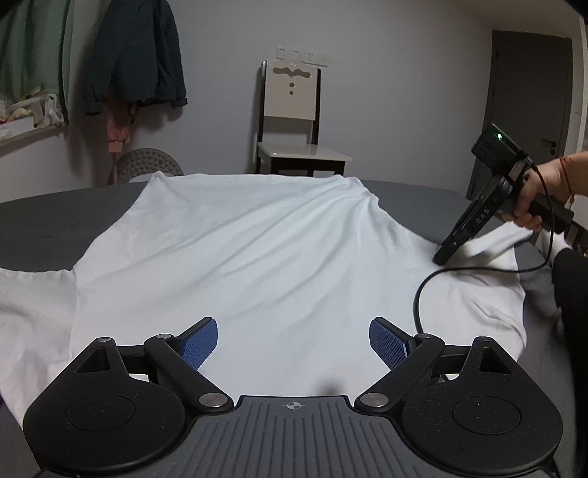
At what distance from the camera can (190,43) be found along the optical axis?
3.740 feet

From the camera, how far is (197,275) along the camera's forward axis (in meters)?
0.245

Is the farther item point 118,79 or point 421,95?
point 421,95

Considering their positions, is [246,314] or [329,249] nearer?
[246,314]

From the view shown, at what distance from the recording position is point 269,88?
134.8 cm

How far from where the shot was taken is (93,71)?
28.72 inches

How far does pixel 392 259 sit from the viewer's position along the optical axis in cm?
29.7

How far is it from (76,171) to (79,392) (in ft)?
4.991

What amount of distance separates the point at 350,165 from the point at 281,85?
716 mm

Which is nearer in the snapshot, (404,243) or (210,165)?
(404,243)

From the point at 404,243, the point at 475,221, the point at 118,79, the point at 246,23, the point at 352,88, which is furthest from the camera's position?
the point at 352,88

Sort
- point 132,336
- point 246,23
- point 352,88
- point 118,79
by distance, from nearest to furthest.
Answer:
1. point 132,336
2. point 118,79
3. point 246,23
4. point 352,88

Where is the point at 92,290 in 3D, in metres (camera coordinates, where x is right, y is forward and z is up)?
(-0.180, 0.203, -0.030)

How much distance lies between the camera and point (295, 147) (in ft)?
4.533

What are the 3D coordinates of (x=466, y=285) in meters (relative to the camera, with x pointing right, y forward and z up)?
(0.197, 0.267, -0.033)

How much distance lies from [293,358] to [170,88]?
1.475 meters

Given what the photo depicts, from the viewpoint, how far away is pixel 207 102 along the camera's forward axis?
137.1 cm

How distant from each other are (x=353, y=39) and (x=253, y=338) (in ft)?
6.167

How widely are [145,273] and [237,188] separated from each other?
266 millimetres

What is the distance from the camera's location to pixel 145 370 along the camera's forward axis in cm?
8.8

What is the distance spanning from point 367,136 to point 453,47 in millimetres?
1158

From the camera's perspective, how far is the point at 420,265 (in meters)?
0.293

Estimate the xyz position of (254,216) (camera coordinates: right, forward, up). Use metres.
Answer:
(-0.050, 0.368, 0.054)
